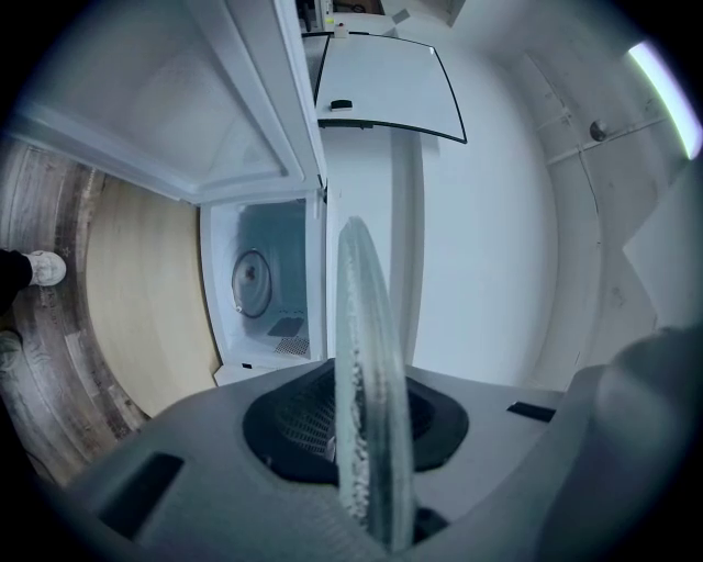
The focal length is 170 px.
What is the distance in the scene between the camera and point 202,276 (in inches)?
10.31

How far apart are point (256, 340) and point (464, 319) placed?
45.26 inches

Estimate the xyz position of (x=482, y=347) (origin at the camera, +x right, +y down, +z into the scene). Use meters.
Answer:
(0.979, 0.513, 0.995)

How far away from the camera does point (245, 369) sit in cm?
28.8

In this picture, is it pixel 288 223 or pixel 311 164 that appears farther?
pixel 288 223

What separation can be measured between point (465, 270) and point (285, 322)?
1031 millimetres

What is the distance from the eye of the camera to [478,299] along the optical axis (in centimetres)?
94.4

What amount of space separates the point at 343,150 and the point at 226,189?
1043 millimetres

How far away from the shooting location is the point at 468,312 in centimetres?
95.0

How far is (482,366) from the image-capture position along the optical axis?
1020mm

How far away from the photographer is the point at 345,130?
0.91m

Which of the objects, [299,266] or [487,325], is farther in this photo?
[487,325]

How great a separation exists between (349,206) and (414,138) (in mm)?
669

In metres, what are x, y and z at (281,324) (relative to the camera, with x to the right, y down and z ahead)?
(-0.187, 0.122, 0.416)

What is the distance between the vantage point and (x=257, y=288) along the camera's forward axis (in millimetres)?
426

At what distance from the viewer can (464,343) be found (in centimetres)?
97.7

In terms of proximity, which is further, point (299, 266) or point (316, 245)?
point (299, 266)
